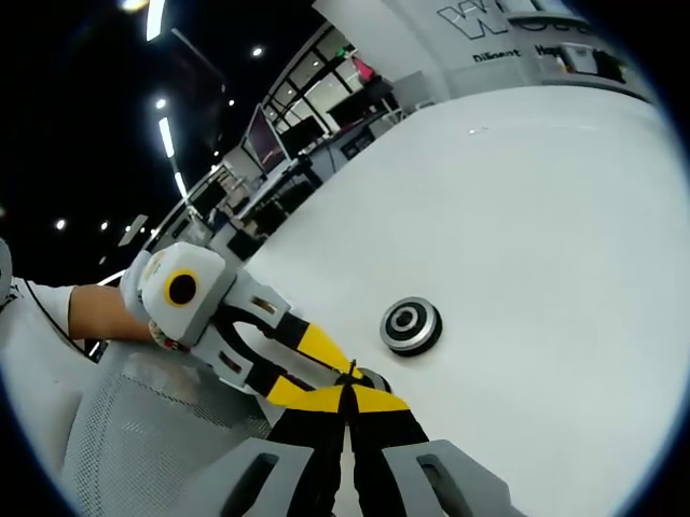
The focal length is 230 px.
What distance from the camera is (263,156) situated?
2.584 ft

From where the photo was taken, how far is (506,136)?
279 mm

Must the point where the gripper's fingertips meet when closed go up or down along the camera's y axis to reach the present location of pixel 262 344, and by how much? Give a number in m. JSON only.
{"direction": "down", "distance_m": 0.031}

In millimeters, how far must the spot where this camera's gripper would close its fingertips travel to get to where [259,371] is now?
66

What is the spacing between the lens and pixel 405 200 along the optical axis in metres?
0.31

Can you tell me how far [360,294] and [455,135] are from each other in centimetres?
43.2

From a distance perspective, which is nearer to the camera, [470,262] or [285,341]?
[285,341]

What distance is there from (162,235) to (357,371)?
5.63 meters

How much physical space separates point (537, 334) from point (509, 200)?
0.15 metres

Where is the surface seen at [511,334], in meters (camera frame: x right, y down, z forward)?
(0.106, 0.040, 0.116)

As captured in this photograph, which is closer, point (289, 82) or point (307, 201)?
point (307, 201)

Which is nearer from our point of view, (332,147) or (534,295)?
(534,295)

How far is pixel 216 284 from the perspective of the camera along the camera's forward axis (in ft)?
0.48

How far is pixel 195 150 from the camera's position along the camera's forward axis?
126.86 inches

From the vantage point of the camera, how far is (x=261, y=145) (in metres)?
0.73

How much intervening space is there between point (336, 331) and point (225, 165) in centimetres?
555.1

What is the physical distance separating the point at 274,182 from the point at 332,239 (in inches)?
16.24

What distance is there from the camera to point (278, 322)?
0.498ft

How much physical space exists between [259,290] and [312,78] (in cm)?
436.2

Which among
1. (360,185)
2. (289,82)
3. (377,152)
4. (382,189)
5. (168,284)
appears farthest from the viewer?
(289,82)

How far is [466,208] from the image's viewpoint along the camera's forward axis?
224 mm

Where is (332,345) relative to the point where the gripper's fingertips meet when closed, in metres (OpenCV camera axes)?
(-0.014, -0.015, 0.016)

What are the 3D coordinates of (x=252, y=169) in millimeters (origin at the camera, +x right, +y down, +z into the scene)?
(-2213, -2400, 4587)

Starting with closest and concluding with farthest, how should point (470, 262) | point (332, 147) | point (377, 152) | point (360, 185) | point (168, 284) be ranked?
point (168, 284) < point (470, 262) < point (360, 185) < point (377, 152) < point (332, 147)

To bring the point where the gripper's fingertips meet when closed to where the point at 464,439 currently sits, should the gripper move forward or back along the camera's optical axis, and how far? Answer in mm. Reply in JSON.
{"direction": "back", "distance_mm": 35}

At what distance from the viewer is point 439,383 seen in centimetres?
12.6

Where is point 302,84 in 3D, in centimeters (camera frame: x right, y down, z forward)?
(-82.8, -341.9, 302.7)
